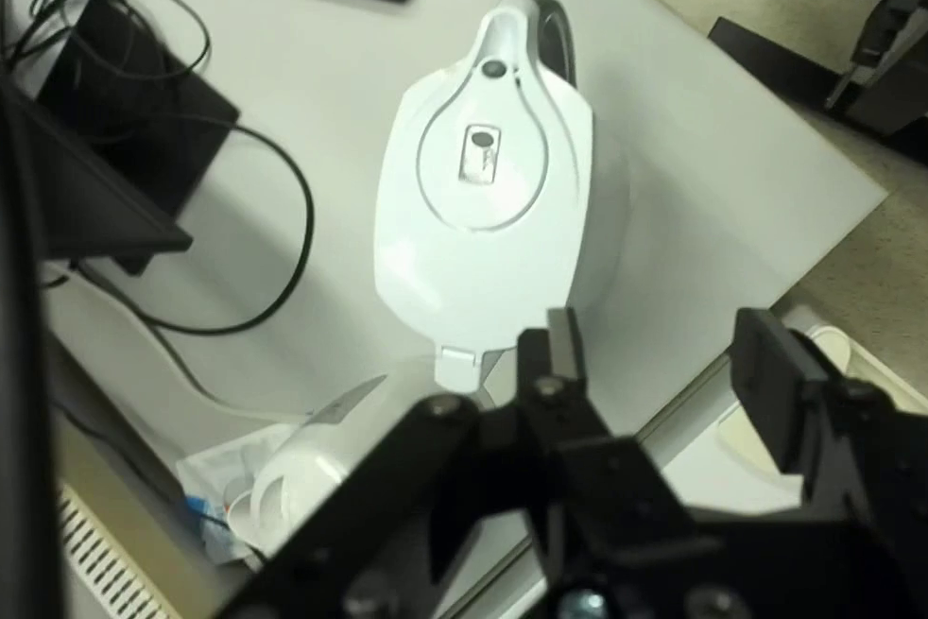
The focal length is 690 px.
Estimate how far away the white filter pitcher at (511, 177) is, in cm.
46.1
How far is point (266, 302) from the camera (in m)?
0.809
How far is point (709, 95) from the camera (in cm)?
66.6
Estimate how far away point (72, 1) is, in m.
0.845
